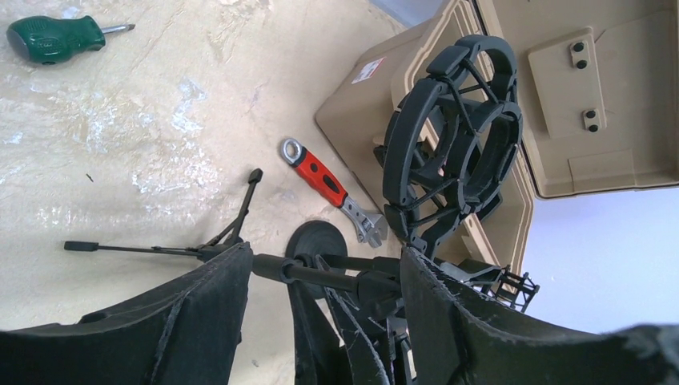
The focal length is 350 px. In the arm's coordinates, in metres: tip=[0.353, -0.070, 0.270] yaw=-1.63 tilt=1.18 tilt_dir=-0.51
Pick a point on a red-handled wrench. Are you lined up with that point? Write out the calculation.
Red-handled wrench: at (371, 224)
Where the gripper would land, going straight down: (137, 246)
Offset right in the picture ≈ 0.342 m
Offset up in the picture ≈ 0.034 m
Picture right, in the arm's axes = (cos(yaw), sin(yaw)) = (cos(-1.63), sin(-1.63)) = (-0.059, -0.998)
Picture up, in the arm's axes = (-sin(yaw), cos(yaw)) = (0.998, -0.059)
Move = offset right * picture right + offset up * picture up = 0.342 * (-0.059, -0.998) + 0.034 * (0.998, -0.059) = (0.014, -0.343) m
New position = tip + move = (0.353, -0.070) + (0.014, -0.343) = (0.367, -0.413) m
Distance to move = sqrt(0.014^2 + (-0.343)^2) = 0.343 m
Lined up (within 0.02 m)? 0.343 >= 0.02, so no
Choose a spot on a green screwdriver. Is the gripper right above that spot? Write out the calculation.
Green screwdriver: at (48, 39)
Where the gripper would land, going straight down: (137, 246)
Offset right in the picture ≈ -0.083 m
Offset up in the picture ≈ 0.155 m
Picture right, in the arm's axes = (cos(yaw), sin(yaw)) = (cos(-1.63), sin(-1.63)) = (-0.059, -0.998)
Picture up, in the arm's axes = (-sin(yaw), cos(yaw)) = (0.998, -0.059)
Move = offset right * picture right + offset up * picture up = -0.083 * (-0.059, -0.998) + 0.155 * (0.998, -0.059) = (0.160, 0.074) m
New position = tip + move = (0.353, -0.070) + (0.160, 0.074) = (0.513, 0.004) m
Distance to move = sqrt(0.160^2 + 0.074^2) = 0.176 m
Lined up (within 0.02 m)? 0.176 >= 0.02, so no
